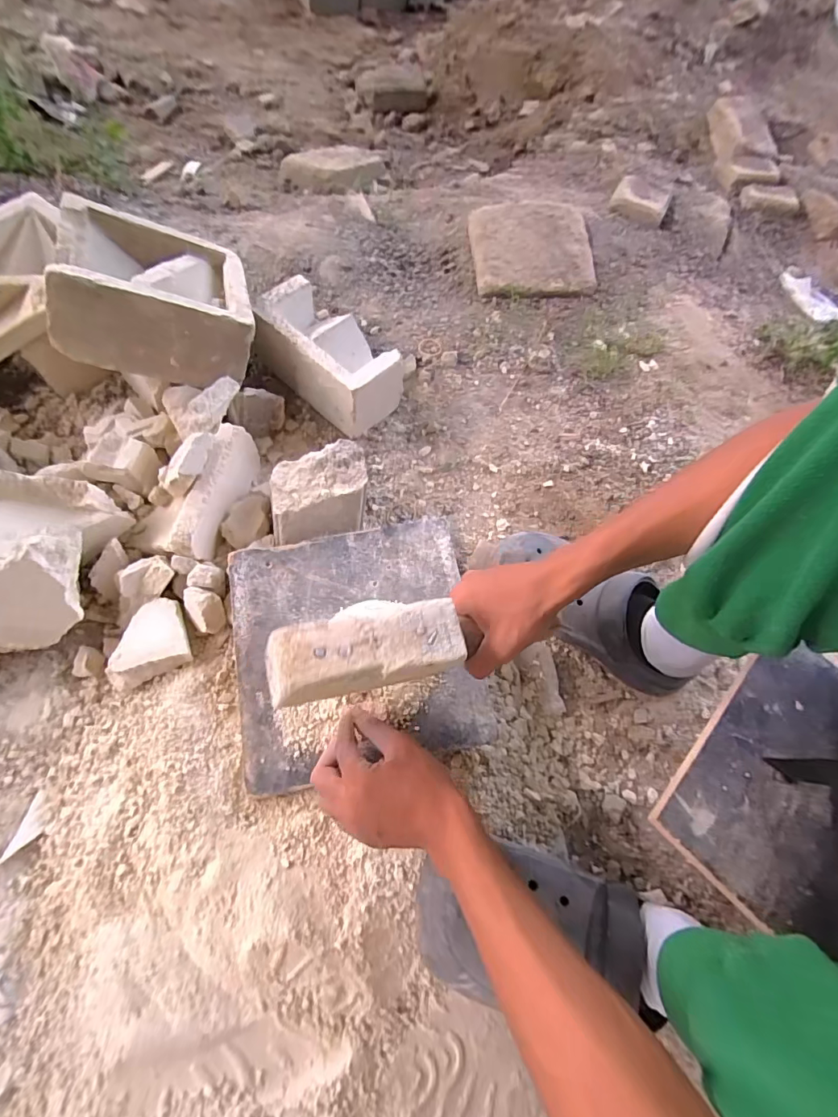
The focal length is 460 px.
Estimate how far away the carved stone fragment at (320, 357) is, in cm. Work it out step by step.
Edges: (258, 298), (394, 410)
Actual size ≈ 25.1 cm
Size in pixels = √((394 − 258)² + (410 − 298)²) = 176 px
Distance = focal length × actual size / size in pixels = 460 × 25.1 / 176 = 65.6 cm
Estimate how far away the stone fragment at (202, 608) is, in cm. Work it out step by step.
Edges: (204, 589), (204, 635)
Actual size ≈ 4.9 cm
Size in pixels = 635 − 589 = 46 px
Distance = focal length × actual size / size in pixels = 460 × 4.9 / 46 = 49.0 cm
